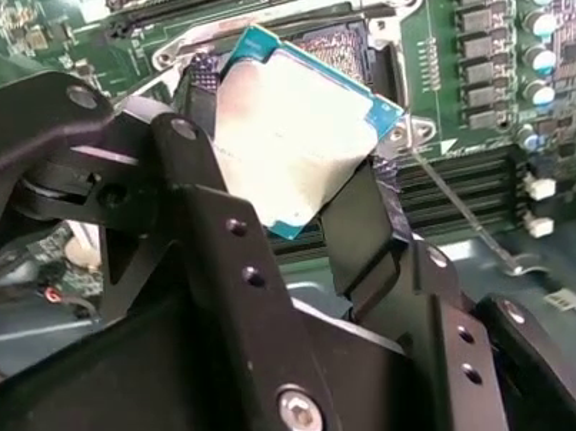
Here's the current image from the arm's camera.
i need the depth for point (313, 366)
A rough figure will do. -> Approx. 0.07 m
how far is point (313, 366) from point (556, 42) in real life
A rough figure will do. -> Approx. 0.20 m
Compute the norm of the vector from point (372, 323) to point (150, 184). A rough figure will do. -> Approx. 0.05 m
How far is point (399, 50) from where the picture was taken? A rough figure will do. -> Approx. 0.21 m
